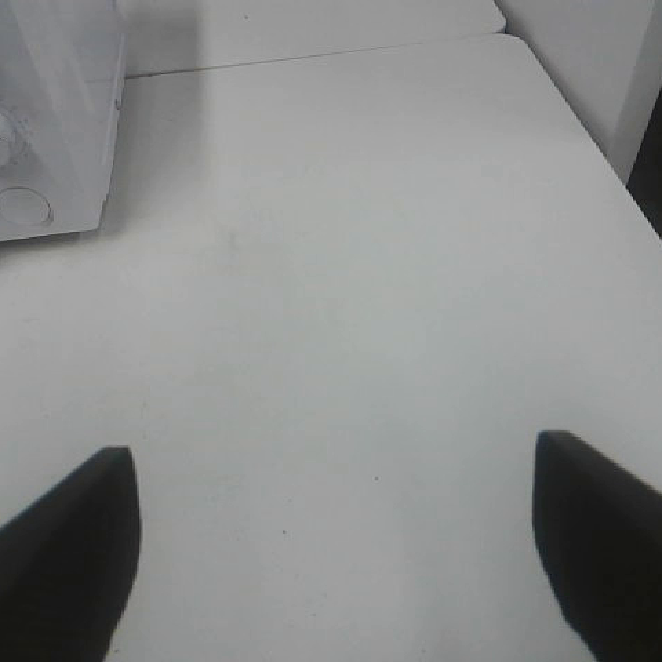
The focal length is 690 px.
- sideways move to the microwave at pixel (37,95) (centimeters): left by 17.6
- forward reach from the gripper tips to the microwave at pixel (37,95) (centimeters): 35.7
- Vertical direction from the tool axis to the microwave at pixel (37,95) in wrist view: up
